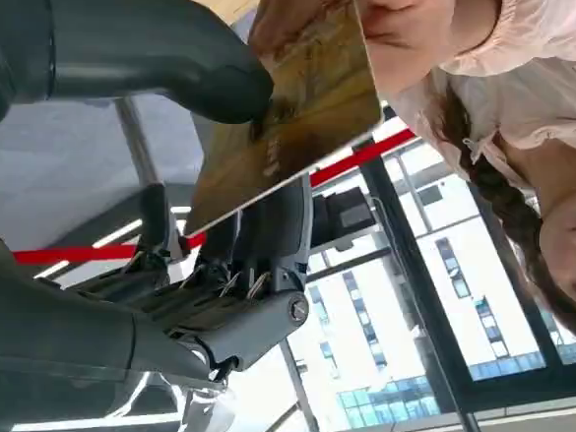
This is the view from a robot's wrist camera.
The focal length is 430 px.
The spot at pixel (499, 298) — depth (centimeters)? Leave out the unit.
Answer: 310.8
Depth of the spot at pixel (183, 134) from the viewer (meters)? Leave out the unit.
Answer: 2.572
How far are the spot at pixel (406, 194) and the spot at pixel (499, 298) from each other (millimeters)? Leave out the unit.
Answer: 1015
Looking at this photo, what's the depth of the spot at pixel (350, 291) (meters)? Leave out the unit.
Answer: 3.713
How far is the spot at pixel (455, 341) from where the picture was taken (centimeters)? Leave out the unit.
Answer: 309.0
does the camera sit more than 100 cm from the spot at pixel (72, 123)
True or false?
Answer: True.
